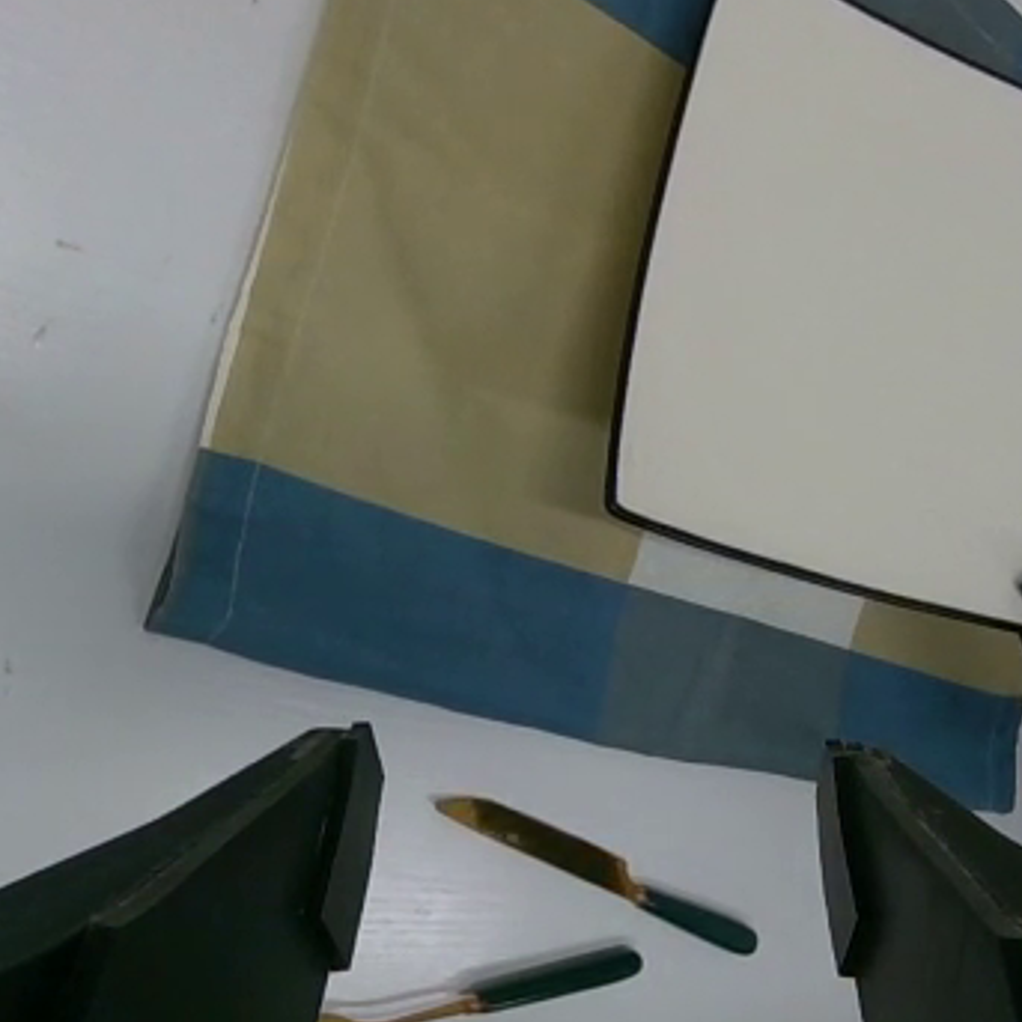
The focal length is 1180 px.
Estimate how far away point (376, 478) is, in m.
0.407
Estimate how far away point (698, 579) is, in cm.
50.1
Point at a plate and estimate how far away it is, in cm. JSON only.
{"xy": [892, 275], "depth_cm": 45.6}
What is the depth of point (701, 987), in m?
0.567
